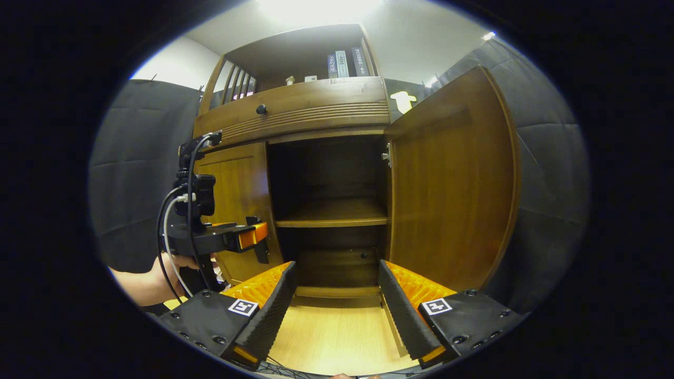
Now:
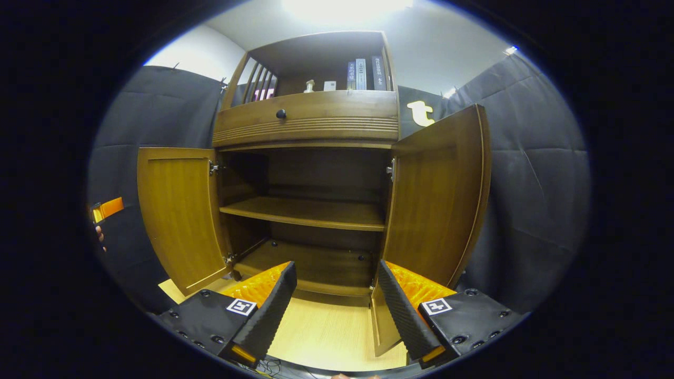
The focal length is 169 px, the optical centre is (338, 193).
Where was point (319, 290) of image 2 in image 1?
[326, 294]
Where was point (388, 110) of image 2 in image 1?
[376, 95]
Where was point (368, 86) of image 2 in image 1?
[351, 75]
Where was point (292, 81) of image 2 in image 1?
[271, 80]
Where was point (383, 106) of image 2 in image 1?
[369, 91]
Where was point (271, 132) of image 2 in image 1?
[254, 130]
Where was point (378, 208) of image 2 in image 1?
[376, 201]
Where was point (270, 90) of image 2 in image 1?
[249, 93]
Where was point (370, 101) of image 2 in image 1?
[355, 87]
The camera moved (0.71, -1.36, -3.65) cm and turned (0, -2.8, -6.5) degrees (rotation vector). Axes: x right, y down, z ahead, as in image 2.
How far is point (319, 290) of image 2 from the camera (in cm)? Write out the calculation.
Same point in image 1: (326, 294)
Lens distortion: too large to triangulate
Depth by eye ≈ 47.4 cm
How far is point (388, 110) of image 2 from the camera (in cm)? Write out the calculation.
Same point in image 1: (376, 95)
Lens distortion: too large to triangulate
Depth by eye ≈ 32.9 cm
